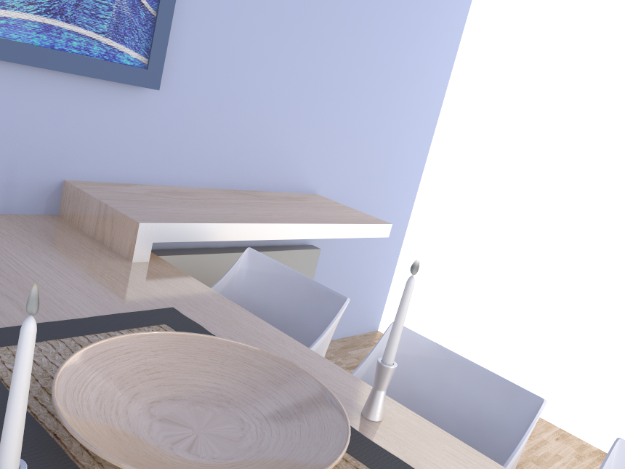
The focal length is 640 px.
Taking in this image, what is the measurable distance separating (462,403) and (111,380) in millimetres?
899

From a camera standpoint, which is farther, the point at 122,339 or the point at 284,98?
the point at 284,98

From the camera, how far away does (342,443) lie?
1.05 metres

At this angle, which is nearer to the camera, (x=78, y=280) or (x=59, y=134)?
(x=78, y=280)

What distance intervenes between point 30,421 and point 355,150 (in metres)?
2.41

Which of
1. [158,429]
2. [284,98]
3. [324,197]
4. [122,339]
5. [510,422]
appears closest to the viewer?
[158,429]

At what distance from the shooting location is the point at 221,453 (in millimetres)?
1048

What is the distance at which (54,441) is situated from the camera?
0.99 meters

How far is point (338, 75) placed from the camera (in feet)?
9.69

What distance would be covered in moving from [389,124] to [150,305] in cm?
207

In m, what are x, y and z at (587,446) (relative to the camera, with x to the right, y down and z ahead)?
(1.33, 1.02, 3.12)

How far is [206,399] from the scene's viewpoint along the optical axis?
119 cm

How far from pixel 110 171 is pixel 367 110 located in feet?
4.62

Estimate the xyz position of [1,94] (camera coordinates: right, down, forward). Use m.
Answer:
(-0.93, -0.42, 1.91)

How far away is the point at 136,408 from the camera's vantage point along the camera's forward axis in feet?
3.60

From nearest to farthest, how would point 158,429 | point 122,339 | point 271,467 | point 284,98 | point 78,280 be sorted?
point 271,467, point 158,429, point 122,339, point 78,280, point 284,98

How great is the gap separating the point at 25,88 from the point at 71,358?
118cm

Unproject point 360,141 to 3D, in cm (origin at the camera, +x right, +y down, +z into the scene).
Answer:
(24, -47, 323)

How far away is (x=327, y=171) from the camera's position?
312 centimetres

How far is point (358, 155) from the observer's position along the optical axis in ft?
10.7

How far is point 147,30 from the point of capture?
2.11 m

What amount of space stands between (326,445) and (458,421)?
0.67m

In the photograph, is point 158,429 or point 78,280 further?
point 78,280
